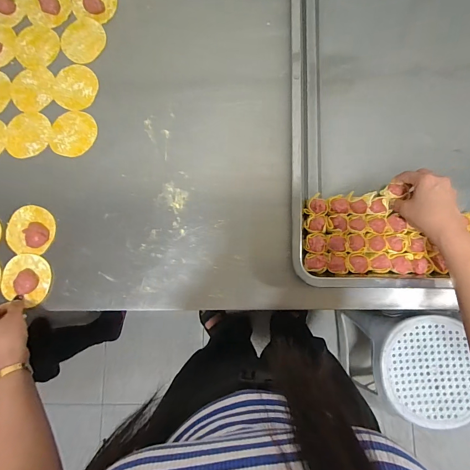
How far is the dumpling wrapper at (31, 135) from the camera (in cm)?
56.4
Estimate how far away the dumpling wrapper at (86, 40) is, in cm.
58.7
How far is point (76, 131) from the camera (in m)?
0.56
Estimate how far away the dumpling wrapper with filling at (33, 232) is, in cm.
53.2
